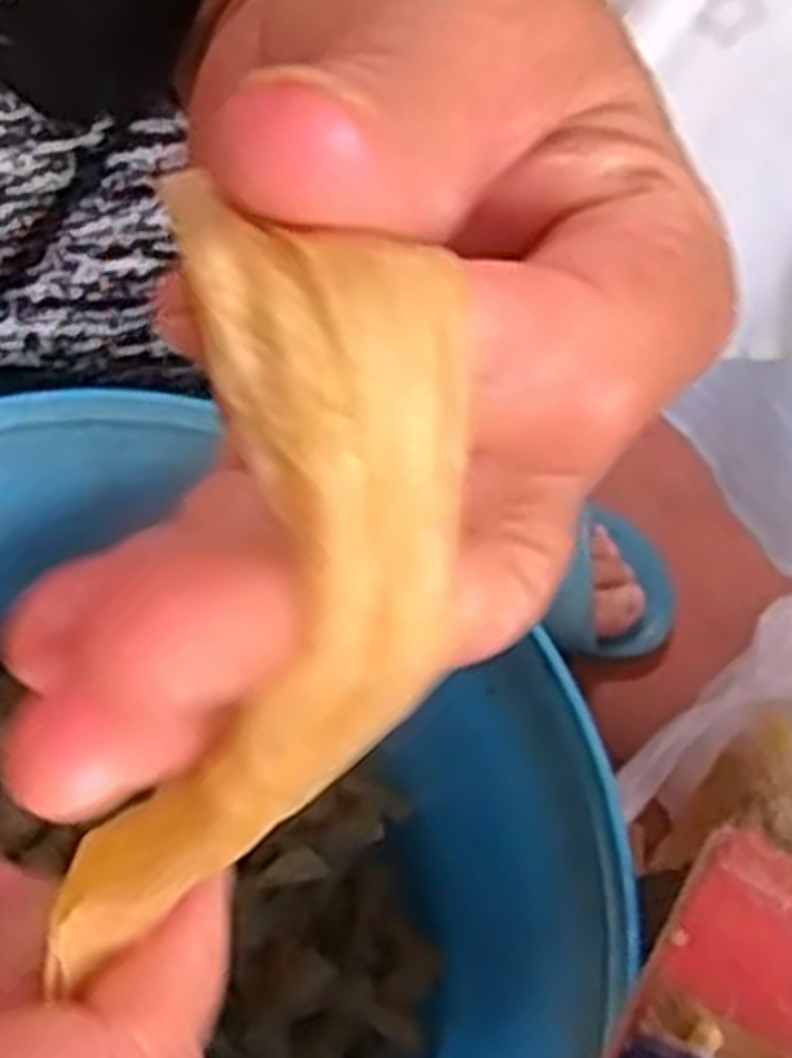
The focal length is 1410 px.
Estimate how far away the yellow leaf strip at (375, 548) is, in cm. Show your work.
Edge pixels: (194, 168), (70, 990)
Real size: about 9.0 cm
Apparent size = sqrt((194 - 70)^2 + (990 - 168)^2) = 831 px
Distance = focal length * real size / apparent size = 1410 * 9.0 / 831 = 15.3 cm
